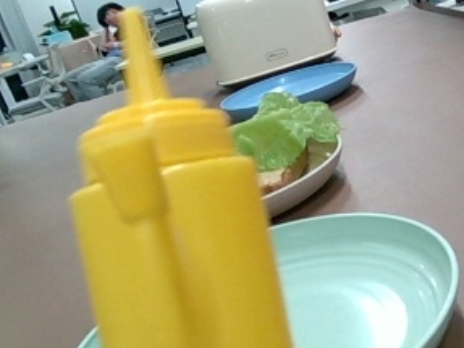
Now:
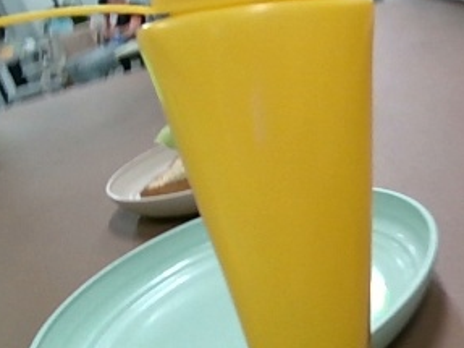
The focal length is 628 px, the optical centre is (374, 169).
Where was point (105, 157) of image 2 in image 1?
hidden
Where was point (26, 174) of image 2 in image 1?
[35, 194]
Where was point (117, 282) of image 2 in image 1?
hidden
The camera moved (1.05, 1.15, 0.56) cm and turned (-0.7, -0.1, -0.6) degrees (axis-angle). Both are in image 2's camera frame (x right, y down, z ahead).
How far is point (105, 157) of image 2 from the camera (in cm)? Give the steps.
In image 1: hidden, so can't triangulate
Depth by eye ≈ 74.6 cm
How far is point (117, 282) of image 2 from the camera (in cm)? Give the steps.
In image 1: hidden, so can't triangulate
Depth by eye ≈ 35.0 cm
